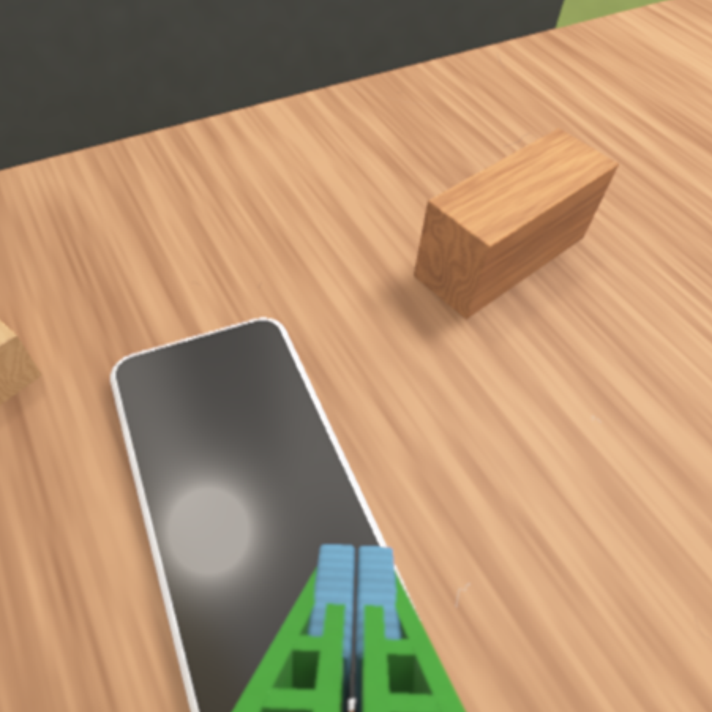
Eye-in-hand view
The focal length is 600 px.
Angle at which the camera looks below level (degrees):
53
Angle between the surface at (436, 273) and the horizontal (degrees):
90
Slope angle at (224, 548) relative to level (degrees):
0
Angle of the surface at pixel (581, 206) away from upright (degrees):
0
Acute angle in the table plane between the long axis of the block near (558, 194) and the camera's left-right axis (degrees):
41
